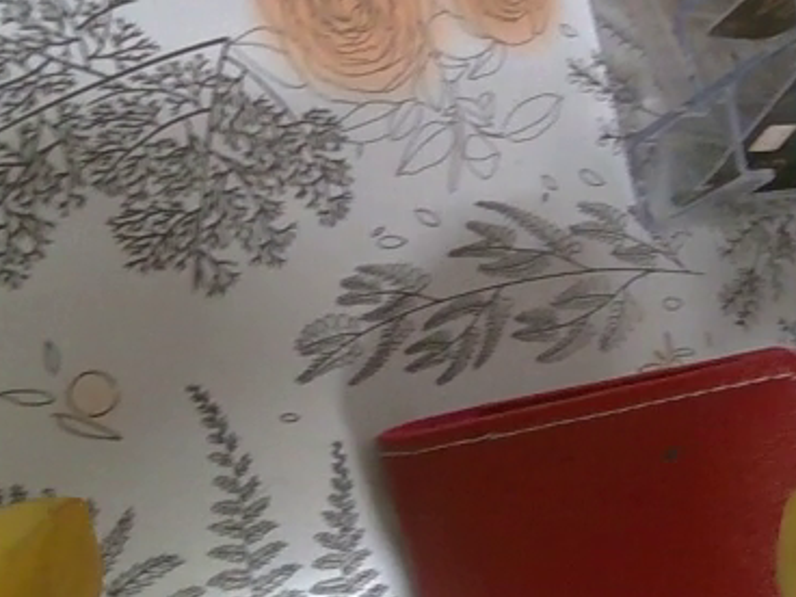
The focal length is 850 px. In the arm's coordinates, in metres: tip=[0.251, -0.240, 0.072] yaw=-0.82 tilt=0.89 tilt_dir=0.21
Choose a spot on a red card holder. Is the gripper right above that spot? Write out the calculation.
Red card holder: at (587, 524)
Going straight down, the gripper lands at: (252, 510)
Offset right in the picture ≈ 0.041 m
Offset up in the picture ≈ -0.003 m
Picture right, in the arm's axes = (cos(yaw), sin(yaw)) = (cos(-0.82), sin(-0.82)) = (0.682, -0.731)
Picture up, in the arm's axes = (-sin(yaw), cos(yaw)) = (0.731, 0.682)
Move = offset right × picture right + offset up × picture up = 0.041 × (0.682, -0.731) + (-0.003) × (0.731, 0.682) = (0.026, -0.032) m
Target = tip + move = (0.251, -0.240) + (0.026, -0.032) = (0.277, -0.272) m
Length of the move = √(0.026² + (-0.032)²) = 0.041 m
Lined up (within 0.02 m)? 0.041 ≥ 0.02, so no
